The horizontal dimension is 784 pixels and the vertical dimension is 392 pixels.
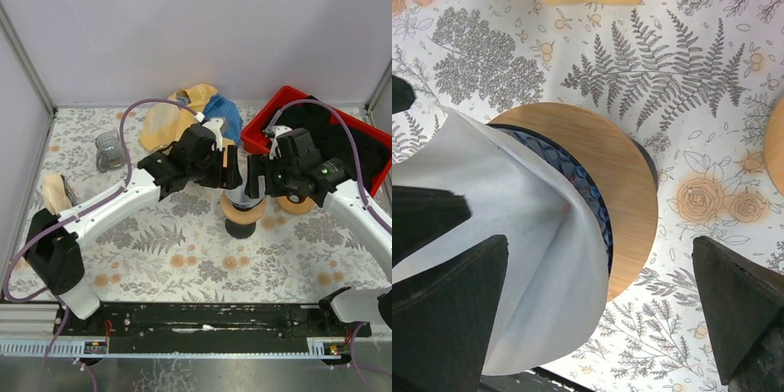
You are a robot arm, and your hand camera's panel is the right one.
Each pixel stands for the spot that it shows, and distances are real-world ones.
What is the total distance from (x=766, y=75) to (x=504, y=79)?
0.234 meters

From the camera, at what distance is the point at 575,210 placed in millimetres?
119

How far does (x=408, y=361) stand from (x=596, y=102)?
27.9 centimetres

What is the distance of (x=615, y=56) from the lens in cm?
31.1

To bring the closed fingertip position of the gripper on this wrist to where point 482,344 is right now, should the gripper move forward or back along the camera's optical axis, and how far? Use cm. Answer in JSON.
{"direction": "back", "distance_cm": 3.0}

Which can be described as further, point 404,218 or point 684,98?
point 684,98

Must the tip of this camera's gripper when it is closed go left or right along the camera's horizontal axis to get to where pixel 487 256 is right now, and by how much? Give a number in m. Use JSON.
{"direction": "left", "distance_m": 0.040}

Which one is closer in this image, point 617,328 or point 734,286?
point 734,286

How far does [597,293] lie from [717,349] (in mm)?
44

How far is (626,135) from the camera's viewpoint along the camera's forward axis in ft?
0.587

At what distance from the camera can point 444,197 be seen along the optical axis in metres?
0.121

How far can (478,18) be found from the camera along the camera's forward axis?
0.341m

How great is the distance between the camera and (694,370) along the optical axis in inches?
13.43

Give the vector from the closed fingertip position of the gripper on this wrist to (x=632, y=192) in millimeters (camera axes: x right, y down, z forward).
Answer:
(18, -21, 32)

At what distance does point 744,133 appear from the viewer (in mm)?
292

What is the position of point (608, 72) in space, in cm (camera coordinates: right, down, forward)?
(1.8, -11.0, 31.5)

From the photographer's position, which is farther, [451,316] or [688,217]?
[688,217]

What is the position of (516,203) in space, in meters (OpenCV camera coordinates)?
(-0.026, 0.003, 0.133)

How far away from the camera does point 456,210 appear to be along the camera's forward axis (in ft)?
0.412

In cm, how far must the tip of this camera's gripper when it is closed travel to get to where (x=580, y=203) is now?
4.0

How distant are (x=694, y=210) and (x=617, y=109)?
11.4cm

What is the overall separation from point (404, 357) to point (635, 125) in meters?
0.273

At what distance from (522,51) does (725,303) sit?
0.302 m

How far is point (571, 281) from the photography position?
0.400ft

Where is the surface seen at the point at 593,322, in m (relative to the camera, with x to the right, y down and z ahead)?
(0.002, 0.044, 0.121)

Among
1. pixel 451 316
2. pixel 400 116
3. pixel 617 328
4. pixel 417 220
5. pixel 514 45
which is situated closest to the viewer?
pixel 451 316

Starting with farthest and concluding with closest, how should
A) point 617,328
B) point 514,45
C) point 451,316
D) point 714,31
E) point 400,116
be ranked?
point 400,116
point 617,328
point 514,45
point 714,31
point 451,316
